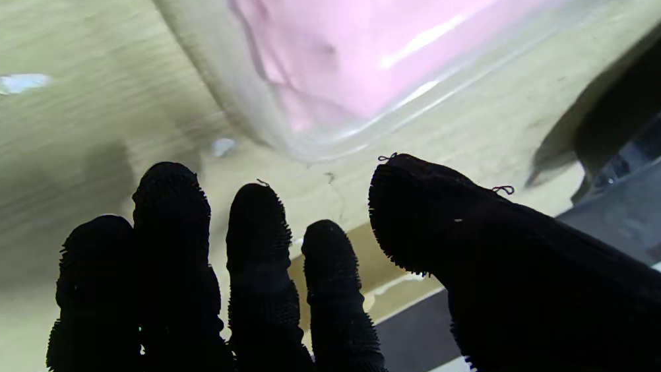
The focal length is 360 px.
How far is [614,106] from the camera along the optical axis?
0.265 metres

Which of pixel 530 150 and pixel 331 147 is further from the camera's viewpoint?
pixel 530 150

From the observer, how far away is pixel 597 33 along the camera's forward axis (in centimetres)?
19.7

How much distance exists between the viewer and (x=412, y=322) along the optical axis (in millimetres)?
528

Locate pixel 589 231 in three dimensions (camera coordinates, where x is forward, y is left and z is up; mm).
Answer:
(599, -402, -72)

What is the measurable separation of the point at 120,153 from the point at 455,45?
127 millimetres

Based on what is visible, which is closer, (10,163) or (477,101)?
(10,163)

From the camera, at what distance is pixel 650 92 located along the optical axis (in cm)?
24.1

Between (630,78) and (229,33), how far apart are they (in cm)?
27.2

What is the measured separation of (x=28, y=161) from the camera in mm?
91

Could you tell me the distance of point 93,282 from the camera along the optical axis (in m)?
0.087

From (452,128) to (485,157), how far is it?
70 millimetres

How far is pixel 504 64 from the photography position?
0.576 feet

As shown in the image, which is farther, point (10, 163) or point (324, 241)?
point (324, 241)

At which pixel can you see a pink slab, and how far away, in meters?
(379, 31), 0.122 meters

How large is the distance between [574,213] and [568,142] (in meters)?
0.361

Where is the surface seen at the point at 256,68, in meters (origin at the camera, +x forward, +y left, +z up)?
(0.108, 0.022, 0.035)

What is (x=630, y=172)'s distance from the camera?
0.345 meters
